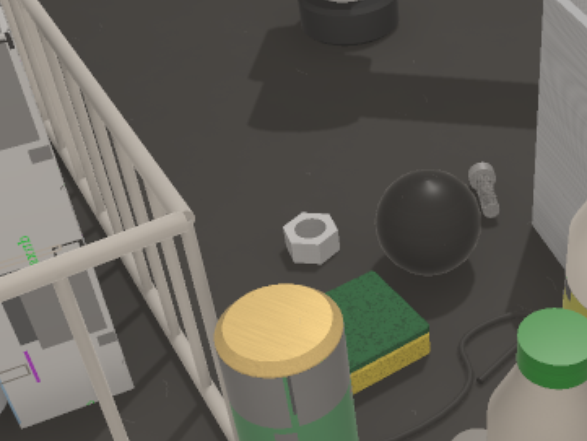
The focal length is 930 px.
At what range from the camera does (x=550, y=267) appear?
0.583 metres

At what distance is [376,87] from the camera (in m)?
0.784

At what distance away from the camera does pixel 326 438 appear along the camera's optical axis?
1.297 feet

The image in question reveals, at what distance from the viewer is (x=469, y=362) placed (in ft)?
1.717

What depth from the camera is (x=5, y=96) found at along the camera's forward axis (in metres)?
0.427

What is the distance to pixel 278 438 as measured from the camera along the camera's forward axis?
0.389m

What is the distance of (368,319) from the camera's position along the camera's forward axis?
533mm

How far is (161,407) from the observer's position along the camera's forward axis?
1.754ft

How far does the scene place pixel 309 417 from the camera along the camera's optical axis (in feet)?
1.256

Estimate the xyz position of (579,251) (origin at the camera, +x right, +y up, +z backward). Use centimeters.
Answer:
(11.6, -1.2, -36.9)
